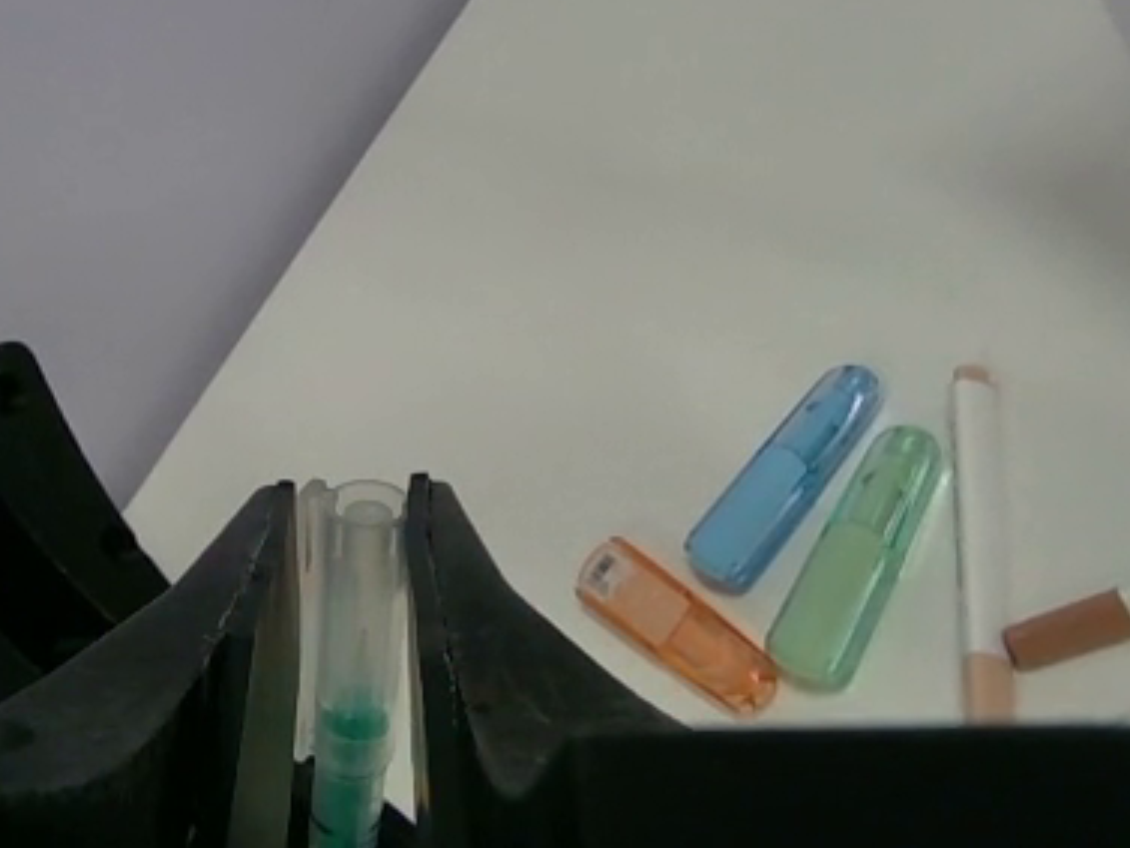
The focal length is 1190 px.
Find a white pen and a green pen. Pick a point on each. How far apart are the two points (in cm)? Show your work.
White pen: pixel (975, 397), depth ~ 35.9 cm
Green pen: pixel (843, 591), depth ~ 35.3 cm
Offset across the image ~ 7.2 cm
Depth offset = 35.9 - 35.3 = 0.6 cm
Straight-line distance = sqrt(offset across the image**2 + depth offset**2) = sqrt(7.2**2 + 0.6**2) = 7.2 cm
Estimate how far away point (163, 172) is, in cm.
67.8
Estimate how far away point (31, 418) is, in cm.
20.0
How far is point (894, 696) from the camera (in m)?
0.338
